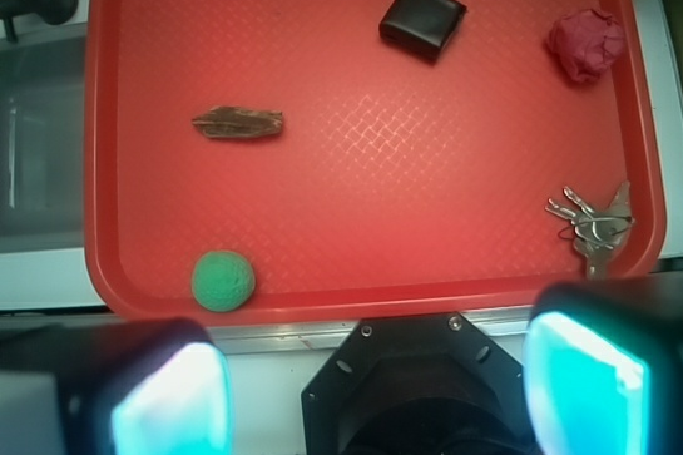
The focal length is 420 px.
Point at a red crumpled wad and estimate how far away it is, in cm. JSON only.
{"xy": [584, 44], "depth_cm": 28.4}
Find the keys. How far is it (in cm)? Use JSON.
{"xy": [593, 221], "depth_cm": 29.1}
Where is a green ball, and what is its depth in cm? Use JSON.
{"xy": [224, 278], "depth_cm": 26.8}
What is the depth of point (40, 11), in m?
0.295
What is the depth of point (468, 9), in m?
0.314
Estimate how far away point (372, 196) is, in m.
0.299
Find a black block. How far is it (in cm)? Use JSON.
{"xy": [421, 18], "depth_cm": 29.1}
